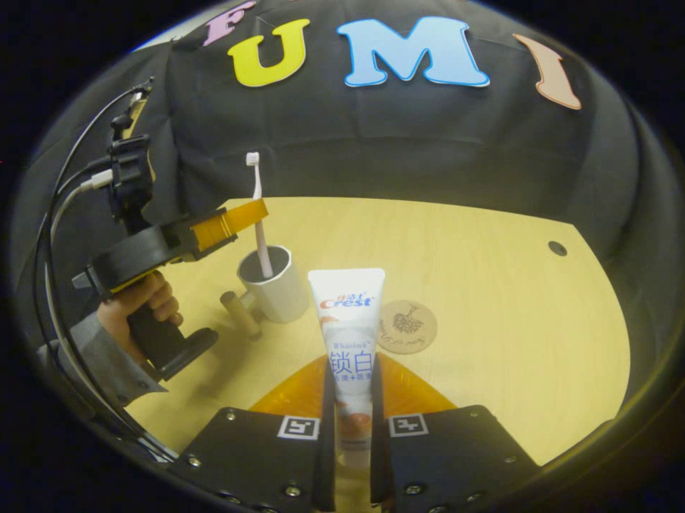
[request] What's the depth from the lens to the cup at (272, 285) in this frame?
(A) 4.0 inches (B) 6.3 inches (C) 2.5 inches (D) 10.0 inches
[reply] (D) 10.0 inches
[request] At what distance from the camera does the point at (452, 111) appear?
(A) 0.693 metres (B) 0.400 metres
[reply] (B) 0.400 metres
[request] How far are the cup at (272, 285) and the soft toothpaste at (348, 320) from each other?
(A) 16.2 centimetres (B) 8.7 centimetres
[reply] (A) 16.2 centimetres
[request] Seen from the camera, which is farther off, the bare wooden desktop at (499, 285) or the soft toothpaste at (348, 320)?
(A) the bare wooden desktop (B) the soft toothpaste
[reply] (A) the bare wooden desktop
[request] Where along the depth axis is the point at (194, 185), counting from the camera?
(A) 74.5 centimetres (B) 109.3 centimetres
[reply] (A) 74.5 centimetres
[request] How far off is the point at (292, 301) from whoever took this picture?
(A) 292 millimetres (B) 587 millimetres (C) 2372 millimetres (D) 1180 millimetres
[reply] (A) 292 millimetres
